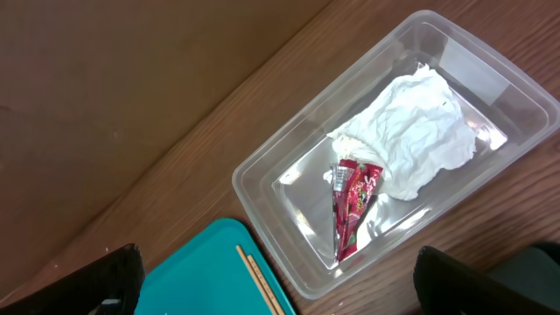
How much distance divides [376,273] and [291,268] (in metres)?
0.123

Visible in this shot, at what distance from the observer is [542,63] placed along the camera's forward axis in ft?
1.160

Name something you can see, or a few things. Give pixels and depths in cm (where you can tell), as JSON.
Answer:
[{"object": "napkin", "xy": [416, 141], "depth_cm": 36.7}, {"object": "red wrapper", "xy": [352, 203], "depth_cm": 36.0}, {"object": "clear tub", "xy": [280, 187]}]

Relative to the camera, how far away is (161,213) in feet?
1.807

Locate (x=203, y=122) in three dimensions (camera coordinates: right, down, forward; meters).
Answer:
(-0.144, -0.067, 0.552)

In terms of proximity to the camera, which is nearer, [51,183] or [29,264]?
[51,183]

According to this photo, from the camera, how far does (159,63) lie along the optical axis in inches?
16.09

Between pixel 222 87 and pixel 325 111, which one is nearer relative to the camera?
pixel 325 111

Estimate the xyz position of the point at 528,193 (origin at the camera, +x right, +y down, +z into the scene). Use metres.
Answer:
(0.299, 0.045, 0.335)

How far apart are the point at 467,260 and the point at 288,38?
432mm

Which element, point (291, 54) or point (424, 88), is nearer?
point (424, 88)

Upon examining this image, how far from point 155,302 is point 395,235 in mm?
433

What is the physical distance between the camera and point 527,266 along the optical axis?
31.8 cm

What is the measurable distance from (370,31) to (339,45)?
0.172ft

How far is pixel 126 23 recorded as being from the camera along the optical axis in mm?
340

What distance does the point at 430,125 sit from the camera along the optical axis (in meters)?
0.366

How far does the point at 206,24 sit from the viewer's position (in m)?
0.400

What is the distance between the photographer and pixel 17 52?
303 mm
